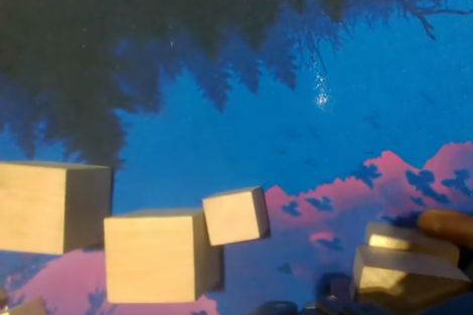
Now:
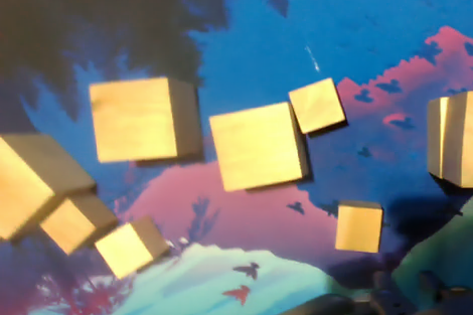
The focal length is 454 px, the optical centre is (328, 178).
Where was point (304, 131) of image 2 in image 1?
[213, 243]
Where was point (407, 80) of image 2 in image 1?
[339, 199]
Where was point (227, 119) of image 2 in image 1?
[124, 223]
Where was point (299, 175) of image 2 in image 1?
[191, 297]
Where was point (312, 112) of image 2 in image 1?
[225, 224]
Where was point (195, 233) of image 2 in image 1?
out of view
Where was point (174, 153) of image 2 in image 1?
[60, 251]
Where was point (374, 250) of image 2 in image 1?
out of view
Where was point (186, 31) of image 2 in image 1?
[113, 109]
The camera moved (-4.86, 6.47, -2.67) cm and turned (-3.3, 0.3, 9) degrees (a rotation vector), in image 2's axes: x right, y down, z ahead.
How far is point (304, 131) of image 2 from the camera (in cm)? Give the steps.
Same point in image 1: (213, 243)
Lens distortion: small
With the camera's turn undone = (213, 243) rotated by (3.3, -0.3, -9) degrees = (221, 234)
Parallax in y = 234 − 131 = 103 px
Pixels from centre = 234 − 178 = 56 px
Depth = (focal length × move down − pixels from centre × move ahead) ÷ parallax = (454 × 6.47 − 56 × (-2.67)) ÷ 103 = (2937.38 − (-149.52)) ÷ 103 = 3086.9 ÷ 103 = 30.0 cm
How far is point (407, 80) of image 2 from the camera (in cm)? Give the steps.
Same point in image 1: (339, 199)
Lens distortion: small
With the camera's turn undone = (339, 199) rotated by (3.3, -0.3, -9) degrees = (338, 171)
Parallax in y = 171 − 80 = 91 px
Pixels from centre = 171 − 178 = -7 px
Depth = (focal length × move down − pixels from centre × move ahead) ÷ parallax = (454 × 6.47 − (-7) × (-2.67)) ÷ 91 = (2937.38 − 18.69) ÷ 91 = 2918.69 ÷ 91 = 32.1 cm
